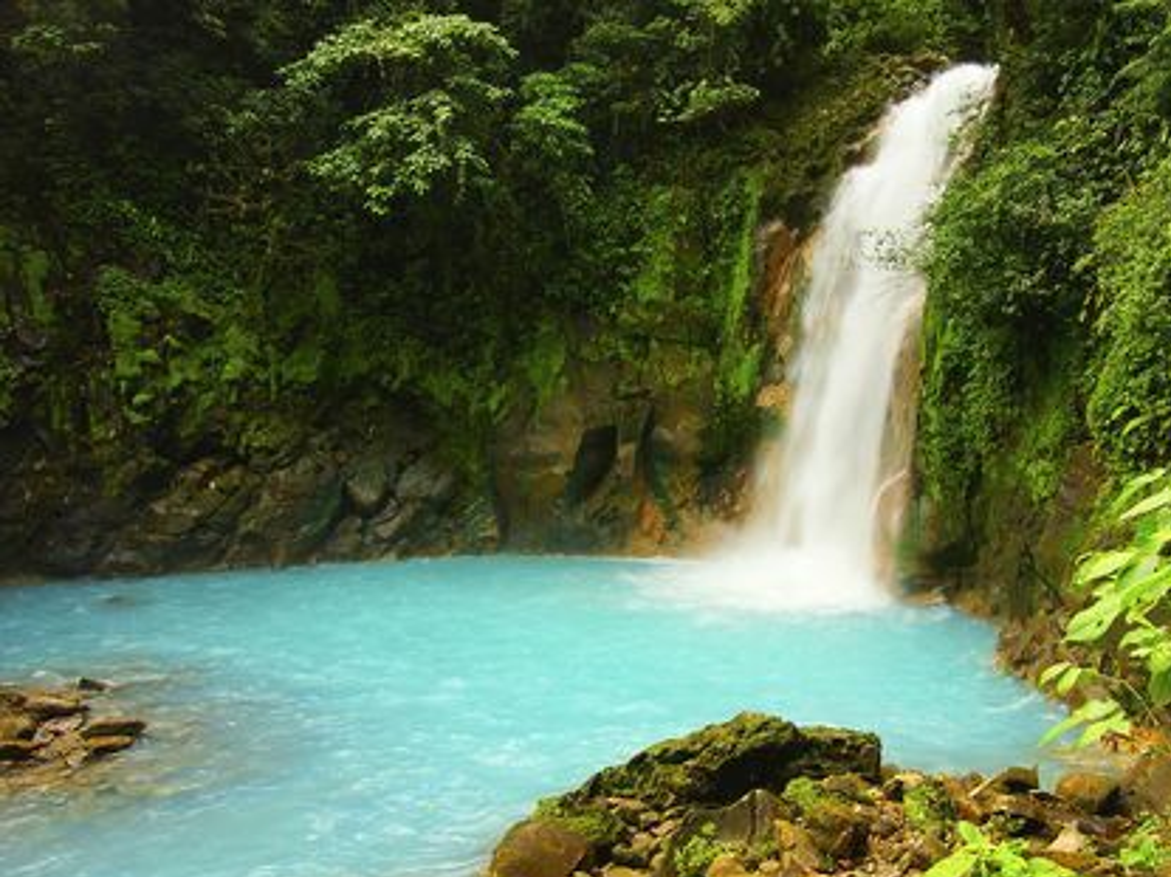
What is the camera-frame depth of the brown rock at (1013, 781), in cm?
503.9
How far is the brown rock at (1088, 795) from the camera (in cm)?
491.6
